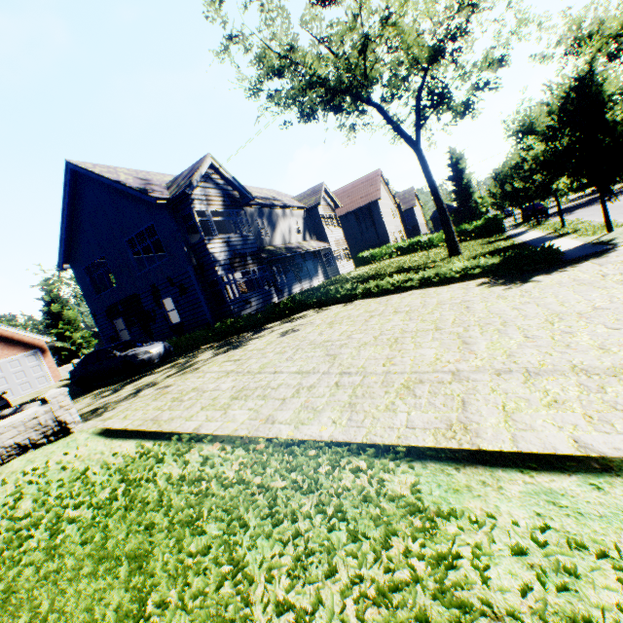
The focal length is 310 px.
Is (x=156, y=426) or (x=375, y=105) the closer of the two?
(x=156, y=426)

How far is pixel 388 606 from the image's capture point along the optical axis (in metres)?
2.13

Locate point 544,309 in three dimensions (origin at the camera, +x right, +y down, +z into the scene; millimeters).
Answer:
(4917, -51, 6570)

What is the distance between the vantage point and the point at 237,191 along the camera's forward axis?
61.1ft

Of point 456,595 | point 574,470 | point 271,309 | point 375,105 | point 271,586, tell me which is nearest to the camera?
point 456,595

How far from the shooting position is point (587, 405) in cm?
333

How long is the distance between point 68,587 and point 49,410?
206 inches

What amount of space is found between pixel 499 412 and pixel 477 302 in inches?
219

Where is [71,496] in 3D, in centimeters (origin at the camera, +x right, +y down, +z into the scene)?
(-342, 264, 444)

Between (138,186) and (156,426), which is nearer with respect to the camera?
(156,426)

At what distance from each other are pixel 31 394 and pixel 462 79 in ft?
120

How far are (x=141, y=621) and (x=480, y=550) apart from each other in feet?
8.88

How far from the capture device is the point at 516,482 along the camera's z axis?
2807mm

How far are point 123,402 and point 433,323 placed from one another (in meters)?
8.35

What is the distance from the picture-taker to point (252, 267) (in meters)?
18.2

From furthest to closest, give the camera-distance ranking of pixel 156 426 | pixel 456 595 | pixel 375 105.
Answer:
pixel 375 105 > pixel 156 426 > pixel 456 595

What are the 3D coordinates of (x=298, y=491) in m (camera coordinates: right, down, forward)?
(-0.14, 1.97, 3.41)

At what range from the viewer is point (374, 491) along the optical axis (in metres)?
3.13

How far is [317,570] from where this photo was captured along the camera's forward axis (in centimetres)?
251

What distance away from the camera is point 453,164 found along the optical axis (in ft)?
170

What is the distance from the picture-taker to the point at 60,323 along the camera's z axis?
4591 centimetres

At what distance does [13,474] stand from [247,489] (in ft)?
16.9

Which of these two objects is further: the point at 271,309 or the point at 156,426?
the point at 271,309
